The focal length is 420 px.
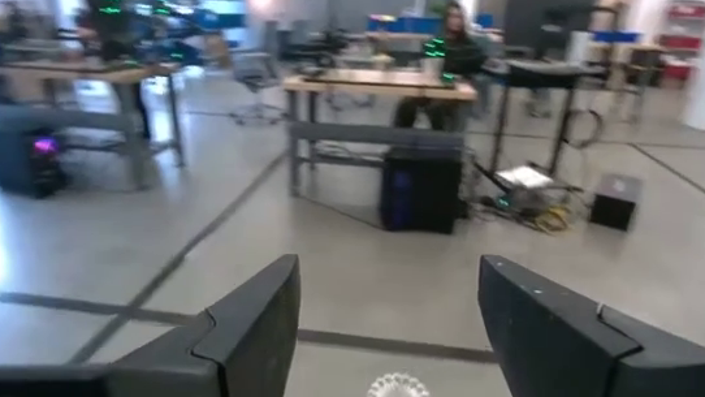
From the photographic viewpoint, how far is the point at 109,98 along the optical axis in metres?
3.26

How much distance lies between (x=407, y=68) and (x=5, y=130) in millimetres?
2719

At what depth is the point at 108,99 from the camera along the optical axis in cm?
326.4

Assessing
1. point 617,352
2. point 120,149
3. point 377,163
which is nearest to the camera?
point 617,352

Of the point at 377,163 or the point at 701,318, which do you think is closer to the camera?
the point at 701,318

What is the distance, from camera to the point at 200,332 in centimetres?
6.7

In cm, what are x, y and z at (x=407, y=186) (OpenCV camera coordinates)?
(33.5, -7.1, 255.8)

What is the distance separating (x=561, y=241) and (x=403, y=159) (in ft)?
3.66

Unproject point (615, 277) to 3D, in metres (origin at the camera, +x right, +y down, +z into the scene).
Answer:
(1.432, 0.431, 2.253)

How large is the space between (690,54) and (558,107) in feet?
5.12

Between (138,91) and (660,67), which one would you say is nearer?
(138,91)

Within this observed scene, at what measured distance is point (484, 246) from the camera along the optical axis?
253.5 cm

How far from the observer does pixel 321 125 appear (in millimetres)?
2857

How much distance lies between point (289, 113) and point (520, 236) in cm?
173.1

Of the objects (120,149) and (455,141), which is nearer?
(455,141)

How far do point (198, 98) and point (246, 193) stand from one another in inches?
113.24

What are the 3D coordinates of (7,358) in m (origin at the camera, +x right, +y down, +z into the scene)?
(-1.344, 0.623, 1.636)

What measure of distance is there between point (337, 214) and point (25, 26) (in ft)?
8.86

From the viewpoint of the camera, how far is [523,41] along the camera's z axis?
2710mm

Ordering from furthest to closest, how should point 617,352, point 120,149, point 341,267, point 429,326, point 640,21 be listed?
point 640,21 → point 120,149 → point 341,267 → point 429,326 → point 617,352

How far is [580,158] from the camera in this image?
382.3 centimetres

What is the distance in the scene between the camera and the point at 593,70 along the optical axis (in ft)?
8.80

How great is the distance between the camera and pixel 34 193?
2.89 meters
